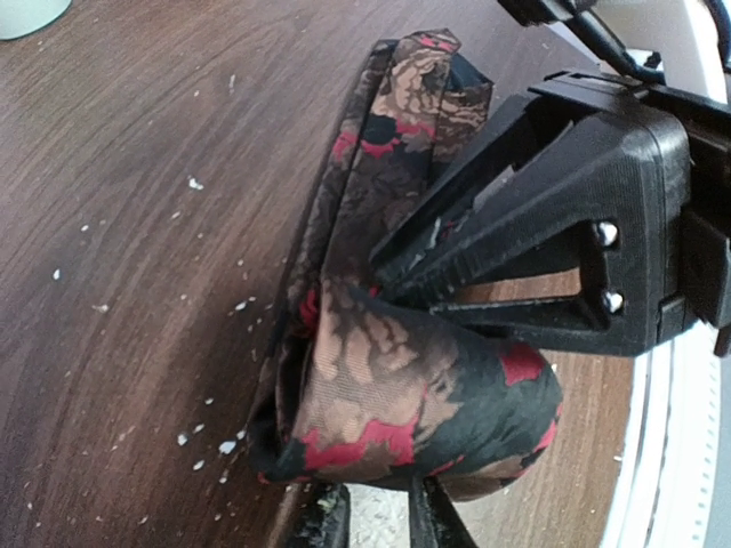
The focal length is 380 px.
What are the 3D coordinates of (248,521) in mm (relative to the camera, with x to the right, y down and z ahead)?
(-43, 78, 106)

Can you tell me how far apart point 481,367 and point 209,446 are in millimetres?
91

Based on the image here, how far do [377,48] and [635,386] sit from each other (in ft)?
0.843

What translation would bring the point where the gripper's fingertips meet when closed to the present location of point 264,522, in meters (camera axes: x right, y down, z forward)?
(-0.038, 0.027, 0.015)

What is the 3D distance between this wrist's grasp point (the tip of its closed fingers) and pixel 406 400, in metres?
0.036

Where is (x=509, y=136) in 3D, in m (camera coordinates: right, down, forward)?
(0.040, -0.045, 0.105)

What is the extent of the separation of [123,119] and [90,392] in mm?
120

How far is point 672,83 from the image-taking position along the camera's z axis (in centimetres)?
7.0

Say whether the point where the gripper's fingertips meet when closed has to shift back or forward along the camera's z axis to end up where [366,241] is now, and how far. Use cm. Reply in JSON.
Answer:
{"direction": "forward", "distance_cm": 5.7}

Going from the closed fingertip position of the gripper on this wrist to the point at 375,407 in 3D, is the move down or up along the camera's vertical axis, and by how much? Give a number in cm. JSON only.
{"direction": "up", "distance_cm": 2.9}

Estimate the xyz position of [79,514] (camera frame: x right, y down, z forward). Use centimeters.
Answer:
(-10.0, 7.7, 8.6)

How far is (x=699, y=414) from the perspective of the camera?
0.199 meters

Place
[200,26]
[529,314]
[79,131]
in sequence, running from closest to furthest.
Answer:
[529,314], [79,131], [200,26]

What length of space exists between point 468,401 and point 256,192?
0.117 meters

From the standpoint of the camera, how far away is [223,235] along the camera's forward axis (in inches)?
5.45

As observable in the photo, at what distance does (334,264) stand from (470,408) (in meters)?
0.083

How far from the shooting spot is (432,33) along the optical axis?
0.224 meters

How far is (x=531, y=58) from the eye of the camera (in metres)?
0.280

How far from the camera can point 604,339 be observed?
0.090 metres

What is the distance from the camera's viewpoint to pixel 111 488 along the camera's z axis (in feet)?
0.309

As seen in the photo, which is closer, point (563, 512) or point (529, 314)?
point (529, 314)

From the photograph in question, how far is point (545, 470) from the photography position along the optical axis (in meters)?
0.148

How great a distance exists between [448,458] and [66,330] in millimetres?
131

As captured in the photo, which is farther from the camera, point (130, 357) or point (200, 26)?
point (200, 26)

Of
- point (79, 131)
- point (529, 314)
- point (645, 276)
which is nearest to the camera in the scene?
point (645, 276)

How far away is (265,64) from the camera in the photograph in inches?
6.95

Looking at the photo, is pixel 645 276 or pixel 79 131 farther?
pixel 79 131
